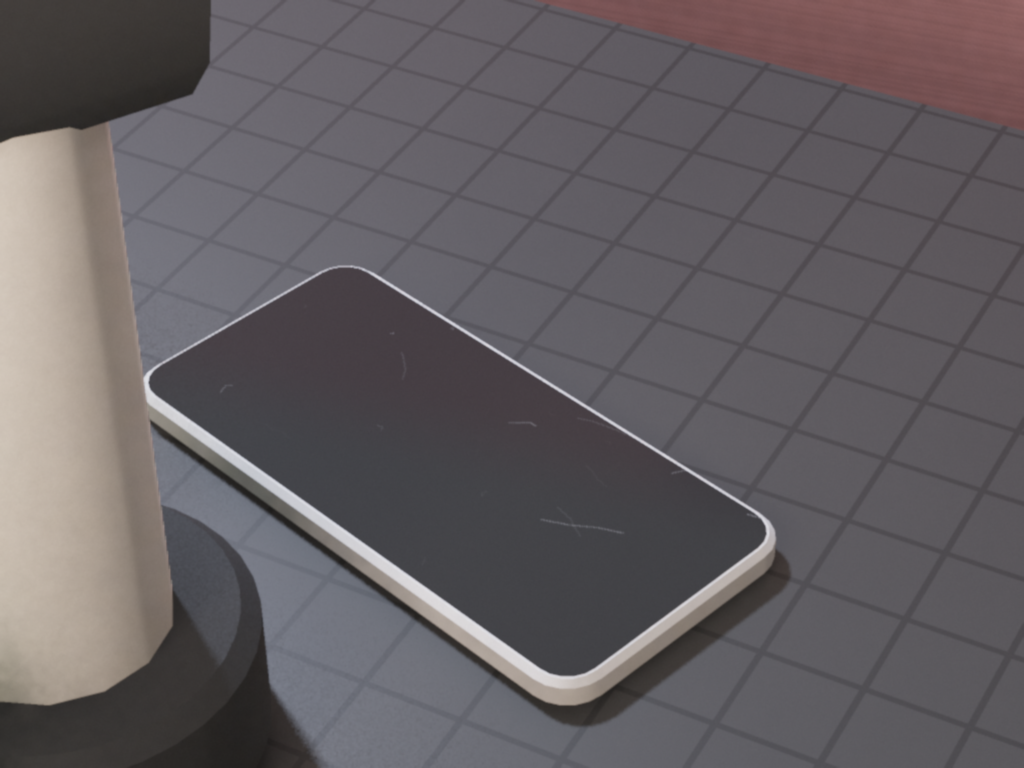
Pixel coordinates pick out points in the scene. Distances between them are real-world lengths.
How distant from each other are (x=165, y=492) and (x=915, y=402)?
0.181 metres

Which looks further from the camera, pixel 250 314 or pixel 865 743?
pixel 250 314

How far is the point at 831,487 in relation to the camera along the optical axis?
601 millimetres

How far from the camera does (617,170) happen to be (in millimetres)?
703

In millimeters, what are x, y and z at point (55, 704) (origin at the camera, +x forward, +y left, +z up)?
(503, 89, -63)

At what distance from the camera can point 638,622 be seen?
21.90 inches

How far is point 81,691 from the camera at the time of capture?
0.504 metres

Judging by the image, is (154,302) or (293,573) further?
(154,302)

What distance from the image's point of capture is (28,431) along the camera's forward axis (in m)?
0.461

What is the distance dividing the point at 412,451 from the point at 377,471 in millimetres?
11

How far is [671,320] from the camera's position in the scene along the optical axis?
651mm

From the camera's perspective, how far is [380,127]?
2.367 ft

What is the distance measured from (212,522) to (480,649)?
0.255 feet

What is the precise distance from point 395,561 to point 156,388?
86mm

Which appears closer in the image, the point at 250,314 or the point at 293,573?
the point at 293,573

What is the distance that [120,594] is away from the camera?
19.52 inches

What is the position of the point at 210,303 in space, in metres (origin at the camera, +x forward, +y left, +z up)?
(0.660, 0.077, 0.021)
